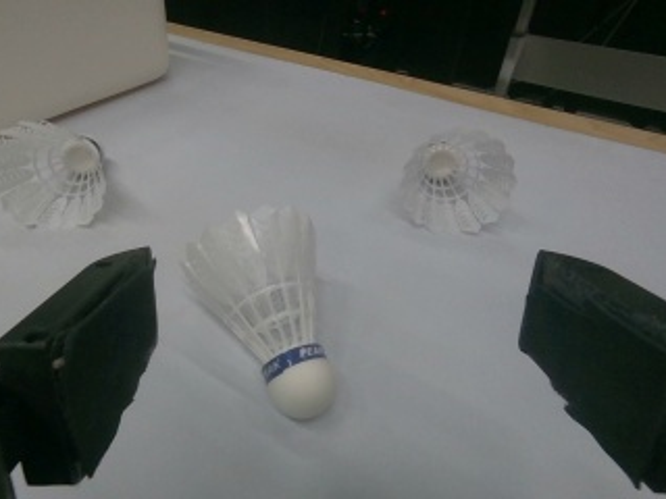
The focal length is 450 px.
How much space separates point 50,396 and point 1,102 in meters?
0.35

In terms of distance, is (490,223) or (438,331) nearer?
(438,331)

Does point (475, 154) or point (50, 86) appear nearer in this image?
point (475, 154)

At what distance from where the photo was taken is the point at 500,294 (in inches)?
10.01

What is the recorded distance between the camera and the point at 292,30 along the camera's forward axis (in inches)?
59.89

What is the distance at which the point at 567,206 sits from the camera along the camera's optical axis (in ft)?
1.06

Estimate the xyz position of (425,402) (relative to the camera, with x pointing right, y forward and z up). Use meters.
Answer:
(0.039, 0.199, -0.066)

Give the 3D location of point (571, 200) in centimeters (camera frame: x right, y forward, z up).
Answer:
(16.5, 32.9, 3.4)

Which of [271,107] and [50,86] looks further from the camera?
[271,107]

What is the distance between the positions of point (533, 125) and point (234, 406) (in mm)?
363

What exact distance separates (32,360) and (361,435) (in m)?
0.15

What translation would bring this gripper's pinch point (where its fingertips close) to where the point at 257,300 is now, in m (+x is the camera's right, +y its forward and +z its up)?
(-0.030, 0.072, -0.015)

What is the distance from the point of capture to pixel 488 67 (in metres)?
1.73

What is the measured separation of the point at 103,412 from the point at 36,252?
219mm

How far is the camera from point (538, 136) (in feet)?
1.32

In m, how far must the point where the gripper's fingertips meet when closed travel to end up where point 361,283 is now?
0.14

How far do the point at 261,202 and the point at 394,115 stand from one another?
0.18 meters

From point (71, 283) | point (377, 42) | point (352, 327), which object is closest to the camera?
point (71, 283)

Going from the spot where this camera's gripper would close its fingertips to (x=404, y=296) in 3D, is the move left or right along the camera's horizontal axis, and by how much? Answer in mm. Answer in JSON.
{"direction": "right", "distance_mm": 39}

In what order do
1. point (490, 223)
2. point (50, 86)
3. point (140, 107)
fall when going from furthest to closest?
point (140, 107) → point (50, 86) → point (490, 223)

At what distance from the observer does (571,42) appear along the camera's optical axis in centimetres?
155.1

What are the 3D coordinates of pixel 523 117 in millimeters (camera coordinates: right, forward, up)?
(192, 477, 135)

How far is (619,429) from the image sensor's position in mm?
73

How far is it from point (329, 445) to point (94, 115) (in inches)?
13.33

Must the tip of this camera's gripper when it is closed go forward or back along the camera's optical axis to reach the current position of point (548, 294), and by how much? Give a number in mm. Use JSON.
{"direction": "back", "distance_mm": 25}

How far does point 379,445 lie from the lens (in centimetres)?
18.2

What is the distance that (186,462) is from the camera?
0.17 meters
